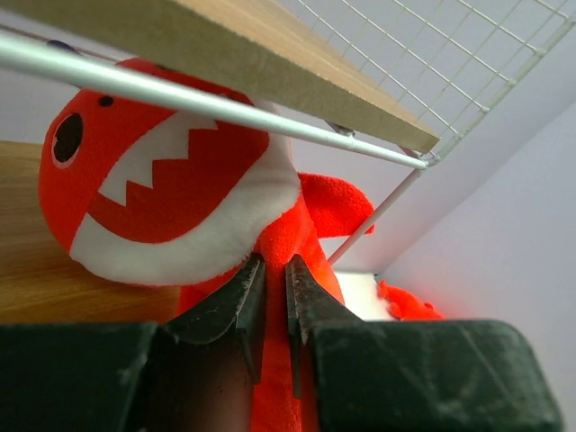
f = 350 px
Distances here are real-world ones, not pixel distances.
point-to-point distance point x=275, y=256–point x=48, y=179	3.8 inches
camera depth of point x=416, y=292	35.5 inches
depth reading for point x=494, y=231	31.2 inches
